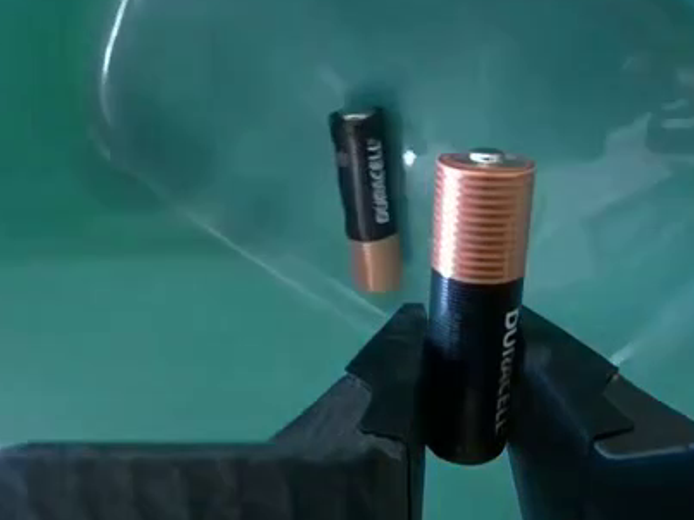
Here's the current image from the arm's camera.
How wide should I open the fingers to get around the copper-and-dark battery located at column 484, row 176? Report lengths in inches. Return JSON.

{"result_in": 0.5}

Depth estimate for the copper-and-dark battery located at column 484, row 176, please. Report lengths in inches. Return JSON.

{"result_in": 2.9}

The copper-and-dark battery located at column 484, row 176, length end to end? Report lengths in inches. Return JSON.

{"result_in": 1.9}

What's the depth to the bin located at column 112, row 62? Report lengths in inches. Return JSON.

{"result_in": 6.2}

